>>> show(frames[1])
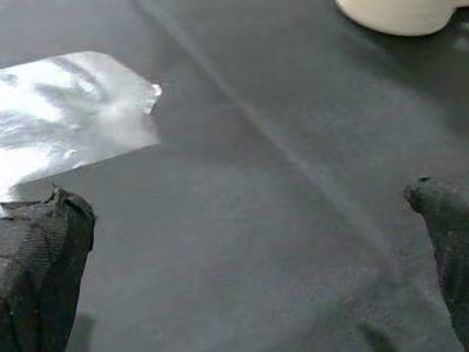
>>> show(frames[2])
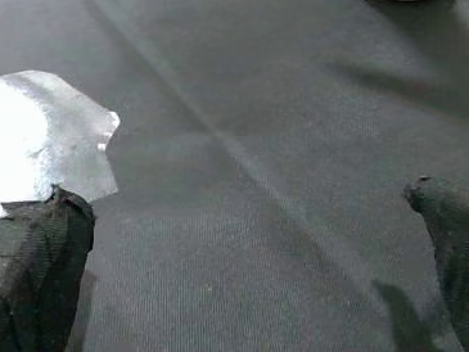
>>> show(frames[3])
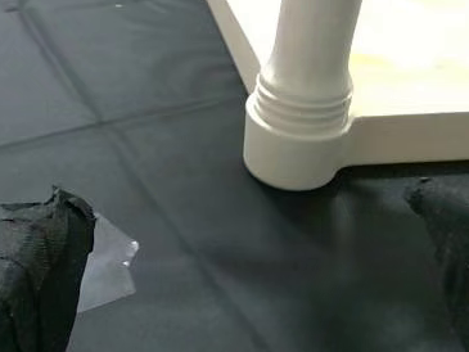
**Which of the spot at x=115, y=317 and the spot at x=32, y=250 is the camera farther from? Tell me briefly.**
The spot at x=115, y=317, I'd say.

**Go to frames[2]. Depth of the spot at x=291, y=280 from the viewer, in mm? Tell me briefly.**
Approximately 142 mm.

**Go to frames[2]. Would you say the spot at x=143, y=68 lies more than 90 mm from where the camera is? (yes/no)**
Yes

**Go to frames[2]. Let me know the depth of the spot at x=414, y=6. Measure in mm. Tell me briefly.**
236 mm or so.

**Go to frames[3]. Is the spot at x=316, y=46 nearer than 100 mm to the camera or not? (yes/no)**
No

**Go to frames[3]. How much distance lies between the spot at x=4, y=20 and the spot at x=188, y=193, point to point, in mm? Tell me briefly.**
Estimated: 267 mm.

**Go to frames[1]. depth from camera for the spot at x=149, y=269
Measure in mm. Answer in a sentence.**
I'd say 155 mm.

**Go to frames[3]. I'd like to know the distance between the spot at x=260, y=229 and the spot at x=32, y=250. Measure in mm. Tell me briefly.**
200 mm or so.

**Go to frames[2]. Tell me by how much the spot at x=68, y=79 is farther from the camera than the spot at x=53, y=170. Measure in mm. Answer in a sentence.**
The spot at x=68, y=79 sits 27 mm further back.

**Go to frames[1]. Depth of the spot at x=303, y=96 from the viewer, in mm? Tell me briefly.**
209 mm or so.

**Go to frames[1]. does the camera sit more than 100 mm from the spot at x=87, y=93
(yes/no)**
Yes

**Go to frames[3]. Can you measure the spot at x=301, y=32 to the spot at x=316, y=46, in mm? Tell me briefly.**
About 10 mm apart.

